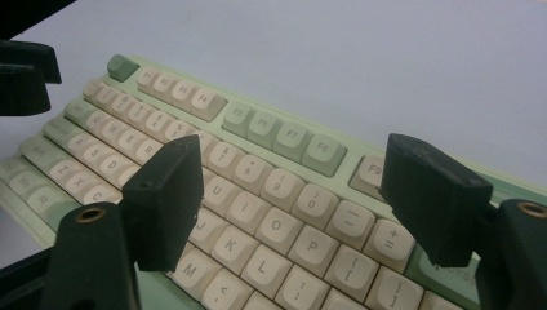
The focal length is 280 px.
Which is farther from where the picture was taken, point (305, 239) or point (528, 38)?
point (528, 38)

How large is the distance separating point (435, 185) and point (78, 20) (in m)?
0.447

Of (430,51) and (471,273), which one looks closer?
(471,273)

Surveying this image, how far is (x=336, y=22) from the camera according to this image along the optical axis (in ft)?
0.898

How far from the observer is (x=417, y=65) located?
0.224 meters

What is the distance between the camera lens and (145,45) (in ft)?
0.986

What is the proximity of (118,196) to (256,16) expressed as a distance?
23.5 cm

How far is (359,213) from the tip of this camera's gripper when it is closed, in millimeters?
38

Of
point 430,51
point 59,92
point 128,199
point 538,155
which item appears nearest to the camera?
point 128,199

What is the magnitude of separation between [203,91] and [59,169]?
4.01 inches

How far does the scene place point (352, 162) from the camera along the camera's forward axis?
0.485 feet

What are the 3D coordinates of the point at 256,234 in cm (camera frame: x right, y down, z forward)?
(-0.8, 3.8, 13.5)

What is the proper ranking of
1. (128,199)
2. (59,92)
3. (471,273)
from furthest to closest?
(59,92) → (471,273) → (128,199)

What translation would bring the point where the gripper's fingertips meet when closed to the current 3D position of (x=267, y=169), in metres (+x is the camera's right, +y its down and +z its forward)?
(-0.012, 0.001, 0.035)

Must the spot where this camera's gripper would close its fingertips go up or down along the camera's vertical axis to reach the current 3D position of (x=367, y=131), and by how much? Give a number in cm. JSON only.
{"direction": "up", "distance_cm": 2.3}

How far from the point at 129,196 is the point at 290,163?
9.7 cm

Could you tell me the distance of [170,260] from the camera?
7.2cm

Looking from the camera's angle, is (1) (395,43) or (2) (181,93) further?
(1) (395,43)

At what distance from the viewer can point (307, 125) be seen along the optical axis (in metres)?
0.159

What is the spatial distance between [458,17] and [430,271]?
0.244 meters

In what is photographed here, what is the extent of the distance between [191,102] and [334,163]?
102mm

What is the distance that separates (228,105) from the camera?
0.184 m

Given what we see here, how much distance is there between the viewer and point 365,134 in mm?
194

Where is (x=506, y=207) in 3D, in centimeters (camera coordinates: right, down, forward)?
(5.5, 1.2, 6.5)

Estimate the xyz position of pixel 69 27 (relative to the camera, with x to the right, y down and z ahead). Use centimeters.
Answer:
(-25.6, -15.9, 34.9)

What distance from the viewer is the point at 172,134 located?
172mm

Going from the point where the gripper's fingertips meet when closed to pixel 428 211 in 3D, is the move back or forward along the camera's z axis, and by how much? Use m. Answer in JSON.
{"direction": "back", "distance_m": 0.035}
